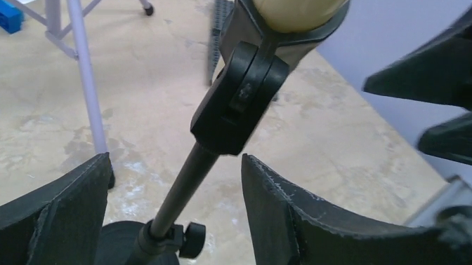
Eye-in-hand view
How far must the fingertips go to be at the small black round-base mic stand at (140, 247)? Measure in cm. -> 9.5 centimetres in a straight line.
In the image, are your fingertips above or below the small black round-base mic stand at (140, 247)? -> The fingertips appear above the small black round-base mic stand at (140, 247) in the image.
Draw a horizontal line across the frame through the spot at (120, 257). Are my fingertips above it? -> Yes.
